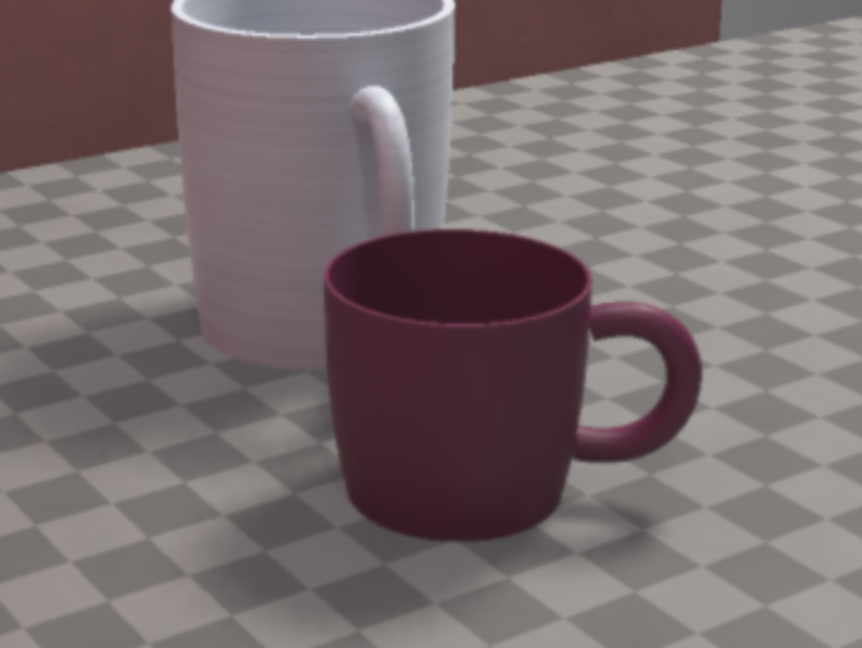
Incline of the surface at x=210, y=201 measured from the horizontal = 87 degrees
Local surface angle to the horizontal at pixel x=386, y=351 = 89 degrees
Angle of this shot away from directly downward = 67 degrees
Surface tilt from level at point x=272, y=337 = 84 degrees
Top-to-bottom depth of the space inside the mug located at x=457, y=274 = 6.3cm
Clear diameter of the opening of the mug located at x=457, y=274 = 7.0cm
